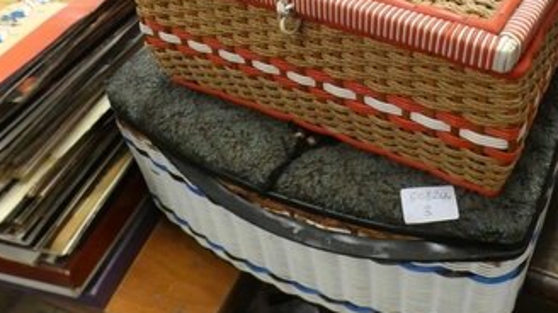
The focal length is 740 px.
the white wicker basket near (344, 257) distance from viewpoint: 51.8 centimetres.
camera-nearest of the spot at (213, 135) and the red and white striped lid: The red and white striped lid.
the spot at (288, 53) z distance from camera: 47.9 centimetres.
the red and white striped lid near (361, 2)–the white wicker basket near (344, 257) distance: 19.2 centimetres.
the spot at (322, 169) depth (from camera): 51.5 centimetres.
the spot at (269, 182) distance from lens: 51.3 centimetres.
